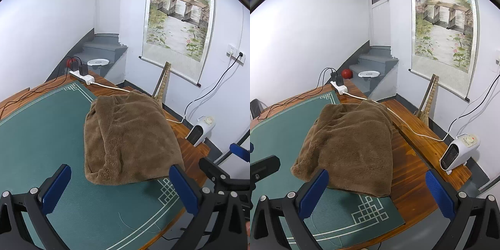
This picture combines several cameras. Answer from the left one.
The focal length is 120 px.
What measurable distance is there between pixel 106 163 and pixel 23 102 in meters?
0.669

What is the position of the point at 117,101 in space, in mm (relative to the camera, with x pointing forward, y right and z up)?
(379, -24, 77)

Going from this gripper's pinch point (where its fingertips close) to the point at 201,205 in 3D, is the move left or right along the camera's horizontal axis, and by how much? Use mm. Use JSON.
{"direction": "right", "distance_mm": 57}

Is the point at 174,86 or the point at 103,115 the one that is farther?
the point at 174,86

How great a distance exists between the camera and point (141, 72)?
142.4cm

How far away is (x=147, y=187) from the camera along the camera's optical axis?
277 mm

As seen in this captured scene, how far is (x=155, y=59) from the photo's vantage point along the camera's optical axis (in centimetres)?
116.4

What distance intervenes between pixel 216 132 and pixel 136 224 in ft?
4.033

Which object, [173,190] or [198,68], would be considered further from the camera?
[198,68]

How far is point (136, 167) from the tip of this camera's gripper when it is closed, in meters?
0.135

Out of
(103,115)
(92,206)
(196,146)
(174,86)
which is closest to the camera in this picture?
(92,206)

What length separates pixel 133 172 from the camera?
243mm

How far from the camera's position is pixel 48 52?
135.4 cm

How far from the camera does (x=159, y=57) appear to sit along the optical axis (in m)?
1.118

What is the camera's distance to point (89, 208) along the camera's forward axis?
22.5 centimetres

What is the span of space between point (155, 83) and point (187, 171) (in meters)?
1.241

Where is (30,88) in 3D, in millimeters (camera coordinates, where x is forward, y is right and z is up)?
(1460, -1588, 645)

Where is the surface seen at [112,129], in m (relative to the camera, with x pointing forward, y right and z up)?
(0.275, -0.029, -0.011)

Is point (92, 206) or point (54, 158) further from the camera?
point (54, 158)

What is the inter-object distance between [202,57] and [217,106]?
478mm

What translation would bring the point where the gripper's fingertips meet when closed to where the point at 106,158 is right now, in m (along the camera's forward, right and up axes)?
(0.107, -0.033, -0.029)

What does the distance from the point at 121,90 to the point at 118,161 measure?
0.429 metres

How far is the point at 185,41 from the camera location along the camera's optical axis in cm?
79.3

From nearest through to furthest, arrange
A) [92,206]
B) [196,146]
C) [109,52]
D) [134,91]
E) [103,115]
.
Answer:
[92,206] < [103,115] < [134,91] < [196,146] < [109,52]

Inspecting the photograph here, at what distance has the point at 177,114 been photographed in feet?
4.312

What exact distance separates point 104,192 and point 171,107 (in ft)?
4.267

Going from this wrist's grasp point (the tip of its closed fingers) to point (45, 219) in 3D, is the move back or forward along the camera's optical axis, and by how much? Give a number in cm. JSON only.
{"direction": "back", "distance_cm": 9.1}
